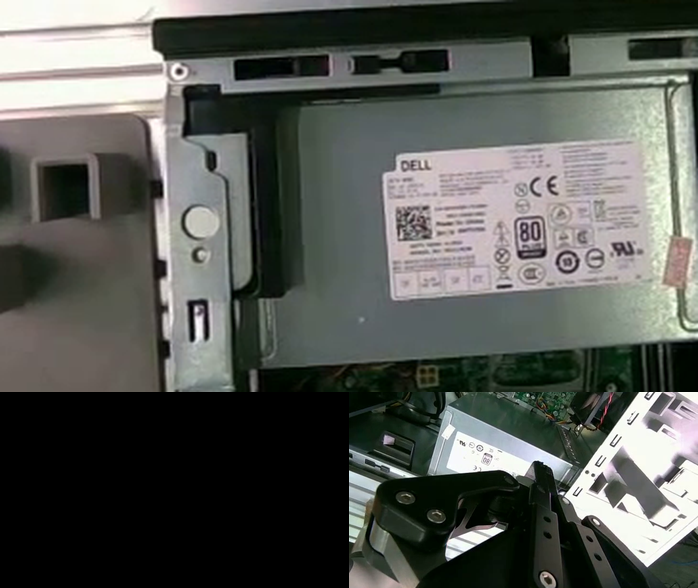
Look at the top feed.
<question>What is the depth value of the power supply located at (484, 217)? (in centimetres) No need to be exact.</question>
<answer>22cm</answer>
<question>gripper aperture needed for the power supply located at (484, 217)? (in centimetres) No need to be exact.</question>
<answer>8cm</answer>
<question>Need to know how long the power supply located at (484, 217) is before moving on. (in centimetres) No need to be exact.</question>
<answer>12cm</answer>
